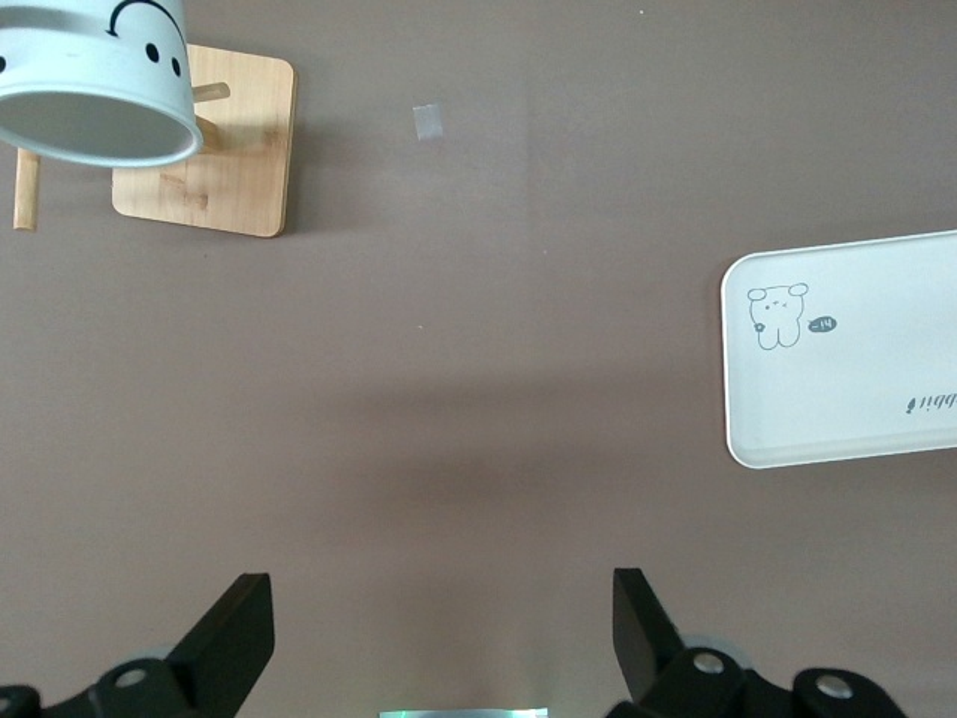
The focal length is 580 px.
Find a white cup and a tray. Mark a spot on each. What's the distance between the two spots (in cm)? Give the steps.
White cup: pixel (94, 71), depth ≈ 26.1 cm
Tray: pixel (842, 329), depth ≈ 57.1 cm
Gap across the image ≈ 54.2 cm
Depth gap = 57.1 − 26.1 = 31.0 cm
Distance = √(gap across the image² + depth gap²) = √(54.2² + 31.0²) = 62.4 cm
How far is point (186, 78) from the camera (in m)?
0.306
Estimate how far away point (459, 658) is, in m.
0.642
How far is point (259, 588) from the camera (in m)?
0.143
